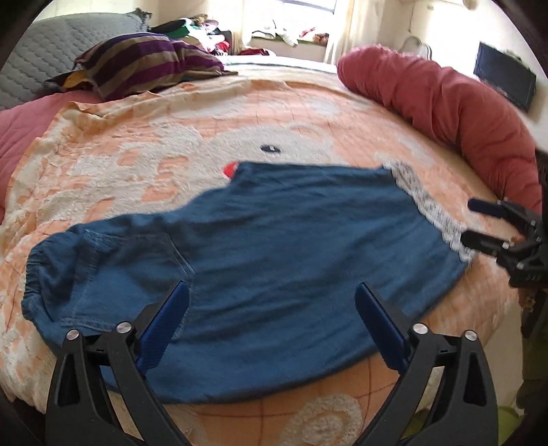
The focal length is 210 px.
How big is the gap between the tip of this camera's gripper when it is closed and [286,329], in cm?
4.1

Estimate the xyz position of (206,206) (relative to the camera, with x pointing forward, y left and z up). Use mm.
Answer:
(199, 65, 19)

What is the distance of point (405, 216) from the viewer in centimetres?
23.5

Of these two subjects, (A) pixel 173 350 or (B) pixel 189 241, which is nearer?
(A) pixel 173 350

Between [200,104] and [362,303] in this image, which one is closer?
[362,303]

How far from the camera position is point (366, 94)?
0.655m

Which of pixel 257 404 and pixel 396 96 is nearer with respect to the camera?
pixel 257 404

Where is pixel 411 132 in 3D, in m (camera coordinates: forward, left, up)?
(0.499, -0.432, 0.292)

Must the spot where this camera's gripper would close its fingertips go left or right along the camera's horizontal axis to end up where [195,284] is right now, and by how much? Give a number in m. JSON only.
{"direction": "left", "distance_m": 0.060}

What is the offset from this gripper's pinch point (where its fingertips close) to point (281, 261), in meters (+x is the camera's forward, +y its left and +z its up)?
(0.043, -0.008, 0.006)

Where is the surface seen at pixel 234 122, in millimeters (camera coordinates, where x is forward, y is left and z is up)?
(373, 74, 202)

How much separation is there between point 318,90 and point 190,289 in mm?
720

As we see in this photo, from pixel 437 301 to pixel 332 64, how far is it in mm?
3060

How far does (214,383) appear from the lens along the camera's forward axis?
100mm

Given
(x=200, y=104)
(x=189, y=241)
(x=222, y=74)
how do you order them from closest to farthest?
(x=189, y=241) → (x=200, y=104) → (x=222, y=74)

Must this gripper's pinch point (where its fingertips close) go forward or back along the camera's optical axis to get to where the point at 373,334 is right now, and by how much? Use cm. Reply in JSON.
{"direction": "back", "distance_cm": 4.8}

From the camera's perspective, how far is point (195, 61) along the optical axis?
0.570m

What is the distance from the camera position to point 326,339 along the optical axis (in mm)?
131

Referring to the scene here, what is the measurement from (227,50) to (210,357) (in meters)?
2.536

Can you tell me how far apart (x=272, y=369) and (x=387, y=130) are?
0.578m

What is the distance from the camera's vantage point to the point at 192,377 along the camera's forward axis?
99mm

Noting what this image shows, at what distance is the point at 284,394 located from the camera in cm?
11.0

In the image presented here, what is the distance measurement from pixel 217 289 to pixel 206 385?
7.4cm

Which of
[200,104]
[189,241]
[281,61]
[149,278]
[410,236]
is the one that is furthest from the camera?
[281,61]

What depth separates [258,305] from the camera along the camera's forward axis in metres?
0.149

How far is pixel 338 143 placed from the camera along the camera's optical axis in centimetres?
36.6

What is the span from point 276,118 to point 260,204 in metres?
0.281
